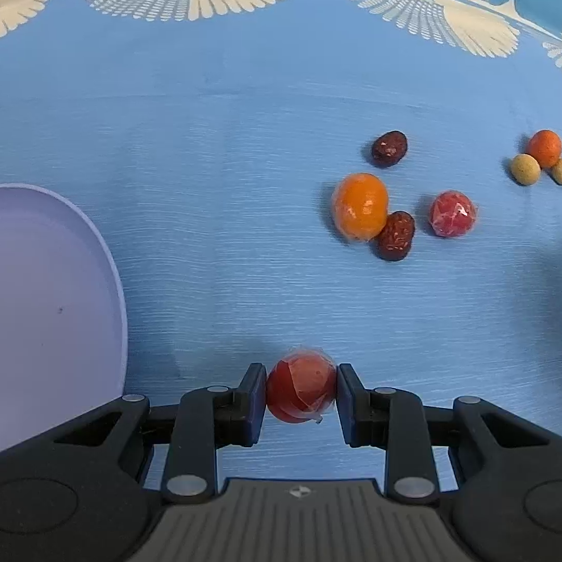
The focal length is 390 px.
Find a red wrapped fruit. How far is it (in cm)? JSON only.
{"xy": [300, 388], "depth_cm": 13.7}
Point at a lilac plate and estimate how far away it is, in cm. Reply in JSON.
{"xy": [3, 326], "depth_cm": 17.1}
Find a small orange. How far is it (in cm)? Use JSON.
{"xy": [545, 146], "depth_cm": 28.7}
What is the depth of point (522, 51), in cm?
38.5
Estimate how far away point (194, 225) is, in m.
0.224
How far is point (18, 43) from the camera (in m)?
0.263
